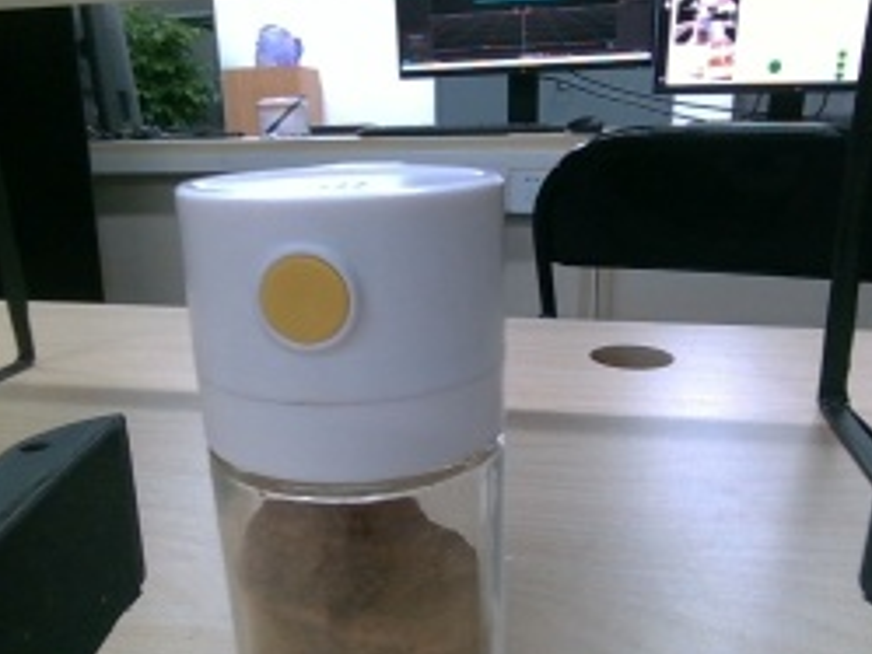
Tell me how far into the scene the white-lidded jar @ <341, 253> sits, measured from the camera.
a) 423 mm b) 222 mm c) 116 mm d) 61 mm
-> c
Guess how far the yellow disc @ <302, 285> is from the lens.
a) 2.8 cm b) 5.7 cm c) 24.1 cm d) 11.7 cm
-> d
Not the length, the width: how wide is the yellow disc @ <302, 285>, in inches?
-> 0.5 in
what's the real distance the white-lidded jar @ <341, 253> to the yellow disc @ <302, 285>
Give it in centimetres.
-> 0.8 cm
